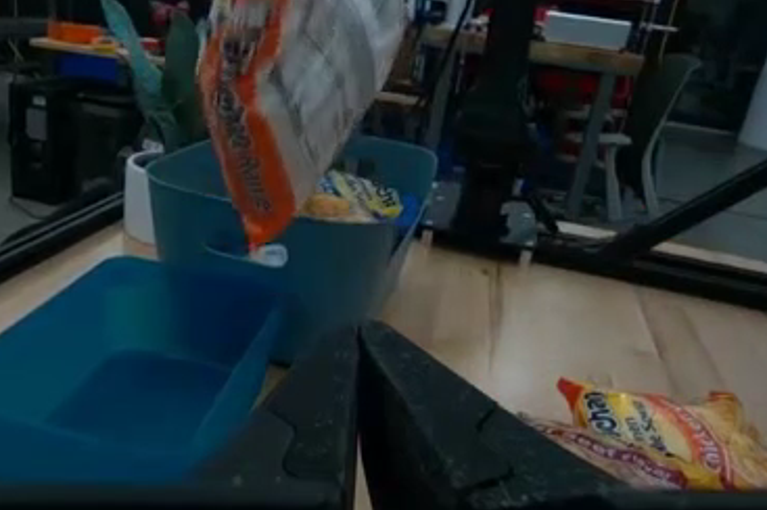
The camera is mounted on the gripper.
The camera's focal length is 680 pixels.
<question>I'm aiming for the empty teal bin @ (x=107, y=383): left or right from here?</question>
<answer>left</answer>
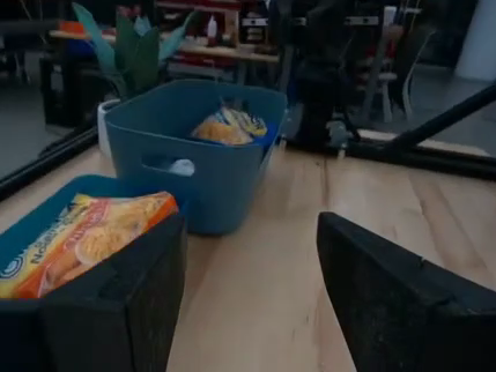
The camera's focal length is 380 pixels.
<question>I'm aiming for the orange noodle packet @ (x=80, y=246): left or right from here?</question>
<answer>left</answer>
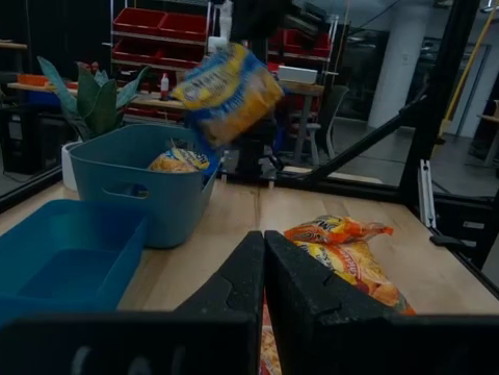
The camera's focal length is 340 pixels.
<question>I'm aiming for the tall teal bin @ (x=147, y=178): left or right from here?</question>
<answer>left</answer>
